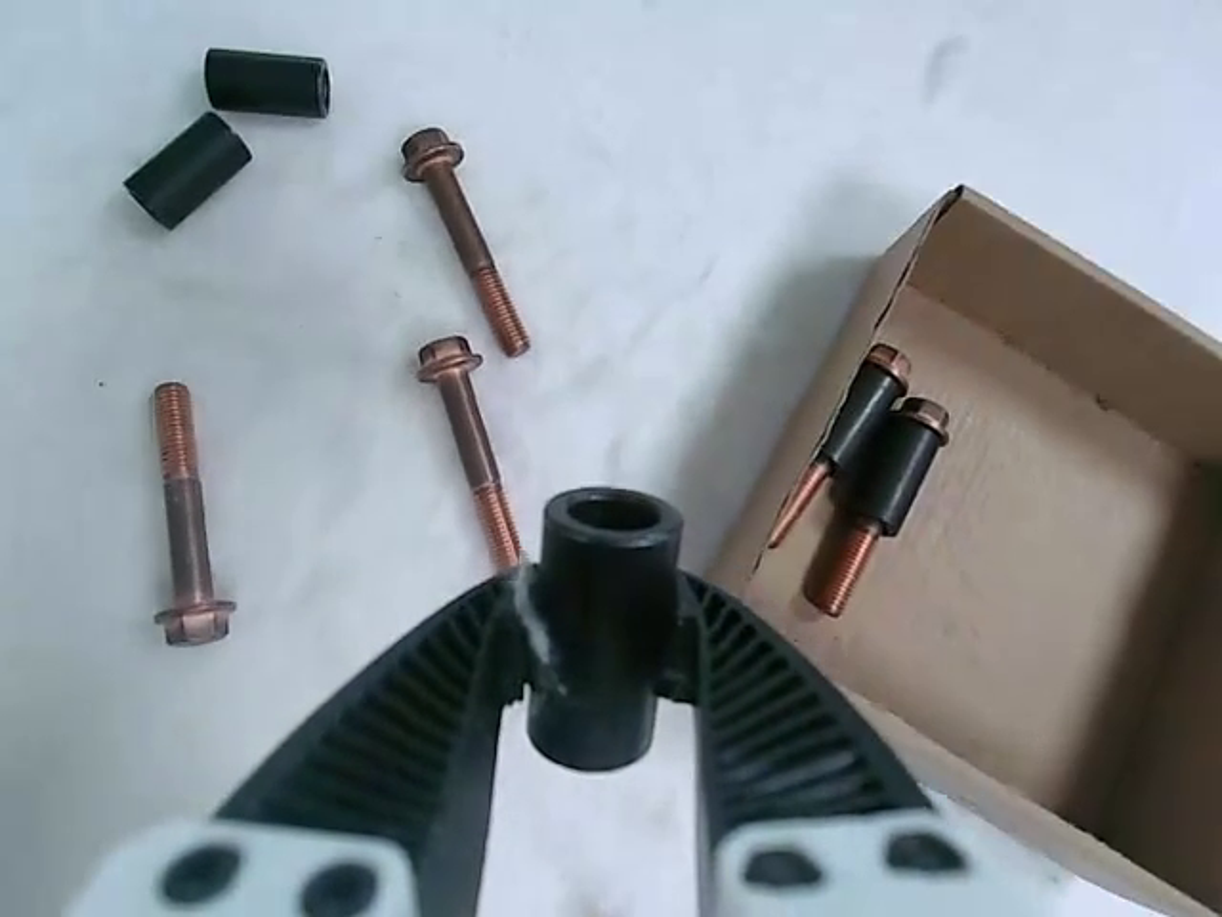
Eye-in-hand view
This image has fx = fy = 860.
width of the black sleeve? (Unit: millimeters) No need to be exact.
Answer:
22 mm
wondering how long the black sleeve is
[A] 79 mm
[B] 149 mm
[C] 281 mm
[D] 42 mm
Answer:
[D] 42 mm
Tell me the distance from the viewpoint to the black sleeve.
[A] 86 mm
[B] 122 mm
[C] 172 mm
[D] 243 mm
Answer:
[B] 122 mm
